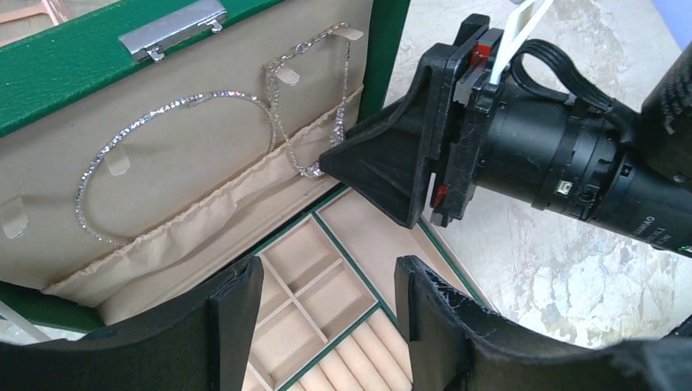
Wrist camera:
depth from camera for the fabric pocket near (175, 235)
about 223 mm
depth from camera for the spot at pixel (568, 286)
about 394 mm
depth from camera for the spot at pixel (291, 320)
about 277 mm
